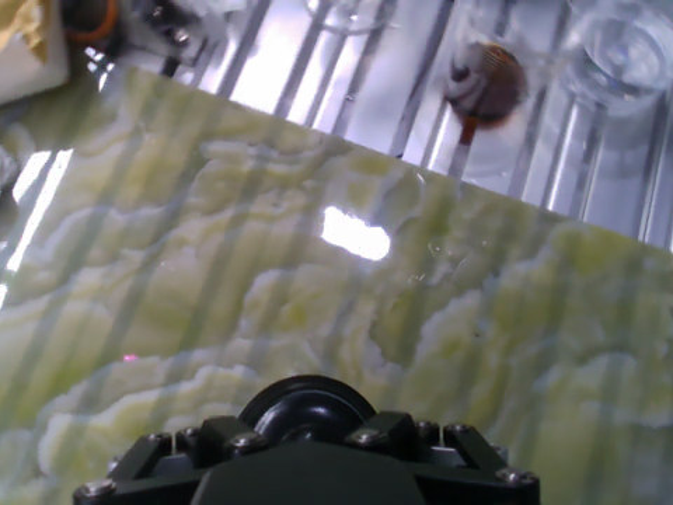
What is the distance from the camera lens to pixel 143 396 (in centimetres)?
35.1

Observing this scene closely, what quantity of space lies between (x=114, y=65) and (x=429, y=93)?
0.207 meters

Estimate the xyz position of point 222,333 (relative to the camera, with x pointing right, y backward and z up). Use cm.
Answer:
(-6.6, -36.4, -4.7)

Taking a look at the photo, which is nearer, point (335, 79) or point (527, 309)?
point (527, 309)

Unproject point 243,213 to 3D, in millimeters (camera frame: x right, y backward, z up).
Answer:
(-57, -386, 24)

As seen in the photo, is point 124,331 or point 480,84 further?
point 480,84

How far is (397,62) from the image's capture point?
16.77 inches

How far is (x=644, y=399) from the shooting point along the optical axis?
0.372 m

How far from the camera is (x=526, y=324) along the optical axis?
0.379 meters

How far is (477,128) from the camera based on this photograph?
41.7cm

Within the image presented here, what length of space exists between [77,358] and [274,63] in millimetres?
221

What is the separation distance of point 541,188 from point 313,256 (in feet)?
0.502

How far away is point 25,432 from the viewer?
341 millimetres

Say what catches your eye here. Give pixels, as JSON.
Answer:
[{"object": "lid", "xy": [310, 413]}]

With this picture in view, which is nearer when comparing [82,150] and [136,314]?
[136,314]

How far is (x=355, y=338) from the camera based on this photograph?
0.369 m

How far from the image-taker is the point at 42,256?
1.210 ft

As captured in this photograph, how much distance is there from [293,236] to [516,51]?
203 mm
